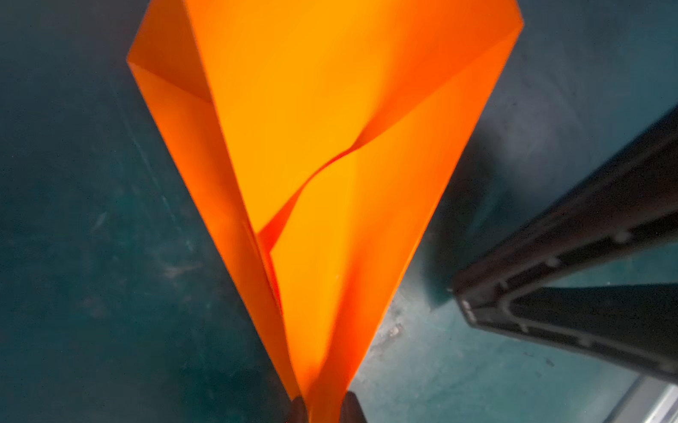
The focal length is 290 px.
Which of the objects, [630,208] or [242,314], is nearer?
[630,208]

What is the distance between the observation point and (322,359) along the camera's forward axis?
0.089 m

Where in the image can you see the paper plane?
[341, 137]

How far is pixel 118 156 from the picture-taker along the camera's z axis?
0.077 m

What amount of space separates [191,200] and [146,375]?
0.051 meters

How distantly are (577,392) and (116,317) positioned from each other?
195mm

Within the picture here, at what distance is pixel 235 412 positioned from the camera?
8.9cm

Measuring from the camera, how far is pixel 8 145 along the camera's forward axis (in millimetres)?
70

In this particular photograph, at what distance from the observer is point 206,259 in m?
0.085

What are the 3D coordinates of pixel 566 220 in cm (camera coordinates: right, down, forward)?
(5.6, 0.2, 7.4)

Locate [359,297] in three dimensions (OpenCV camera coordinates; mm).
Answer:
(6, 26, 91)

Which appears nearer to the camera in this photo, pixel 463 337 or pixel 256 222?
pixel 256 222

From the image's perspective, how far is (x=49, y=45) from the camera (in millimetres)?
72

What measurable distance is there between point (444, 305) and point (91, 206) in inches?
4.73

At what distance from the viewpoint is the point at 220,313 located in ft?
0.284

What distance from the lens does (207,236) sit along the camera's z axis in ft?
0.278

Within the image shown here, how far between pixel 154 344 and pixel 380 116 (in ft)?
0.292
